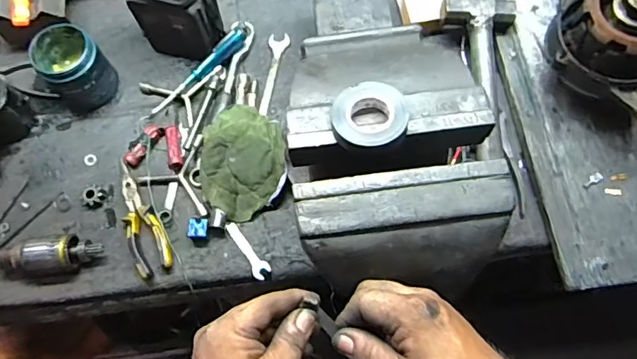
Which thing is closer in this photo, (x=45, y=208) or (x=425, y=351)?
(x=425, y=351)

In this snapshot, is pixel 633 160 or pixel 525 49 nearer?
pixel 633 160

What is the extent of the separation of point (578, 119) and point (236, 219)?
1.710 ft

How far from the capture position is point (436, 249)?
453mm

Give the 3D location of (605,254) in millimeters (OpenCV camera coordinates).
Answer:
(380, 100, 667)

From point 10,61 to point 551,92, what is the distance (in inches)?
35.24

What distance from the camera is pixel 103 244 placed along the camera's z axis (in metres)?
0.719

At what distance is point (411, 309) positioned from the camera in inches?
14.26

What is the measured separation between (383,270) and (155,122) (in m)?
0.479

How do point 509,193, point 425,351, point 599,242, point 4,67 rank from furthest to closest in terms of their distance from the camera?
point 4,67, point 599,242, point 509,193, point 425,351

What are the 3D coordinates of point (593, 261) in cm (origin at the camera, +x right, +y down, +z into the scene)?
(36.3, 10.9, 66.6)

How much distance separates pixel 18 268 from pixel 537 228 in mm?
713

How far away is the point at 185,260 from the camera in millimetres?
716

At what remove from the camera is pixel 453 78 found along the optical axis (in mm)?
501

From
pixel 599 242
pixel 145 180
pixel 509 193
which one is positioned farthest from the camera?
pixel 145 180

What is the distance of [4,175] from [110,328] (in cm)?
44.2

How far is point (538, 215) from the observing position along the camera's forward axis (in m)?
0.706

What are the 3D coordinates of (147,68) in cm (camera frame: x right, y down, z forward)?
(-28.2, -18.2, 82.9)

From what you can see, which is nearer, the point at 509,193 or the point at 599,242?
the point at 509,193

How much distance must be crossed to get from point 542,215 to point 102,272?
62.5 cm

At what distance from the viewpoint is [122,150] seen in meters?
0.782

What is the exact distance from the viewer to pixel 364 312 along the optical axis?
1.246 ft

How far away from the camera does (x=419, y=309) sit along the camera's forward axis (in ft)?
1.184
